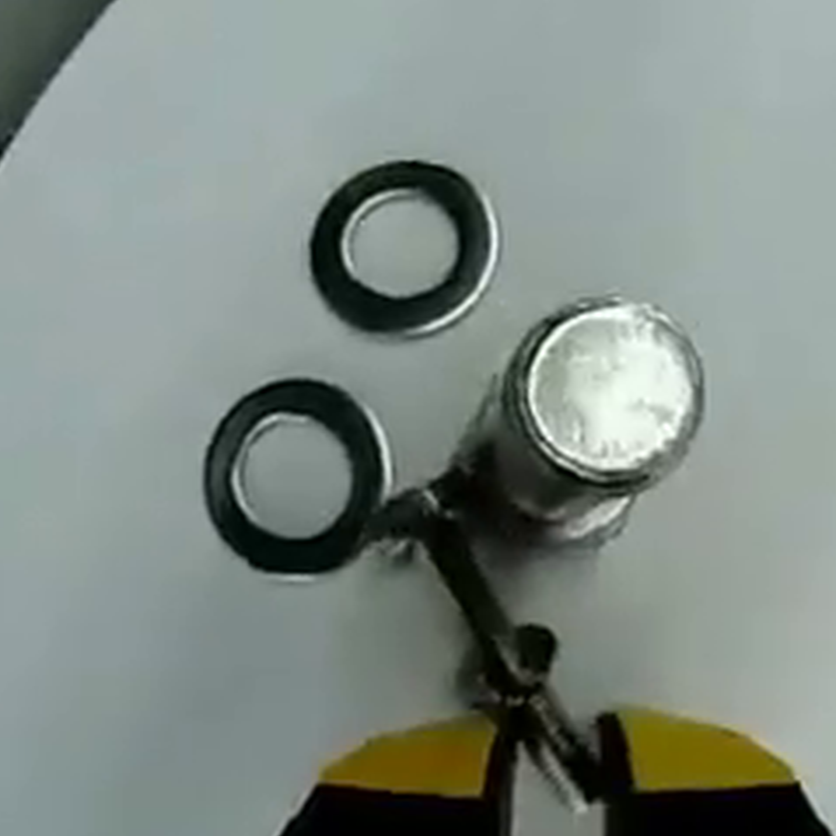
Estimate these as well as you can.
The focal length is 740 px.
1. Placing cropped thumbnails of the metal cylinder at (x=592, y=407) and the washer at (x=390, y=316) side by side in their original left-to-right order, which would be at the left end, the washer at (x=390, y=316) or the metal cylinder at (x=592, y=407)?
The washer
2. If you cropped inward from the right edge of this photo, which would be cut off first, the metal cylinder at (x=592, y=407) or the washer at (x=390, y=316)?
The metal cylinder
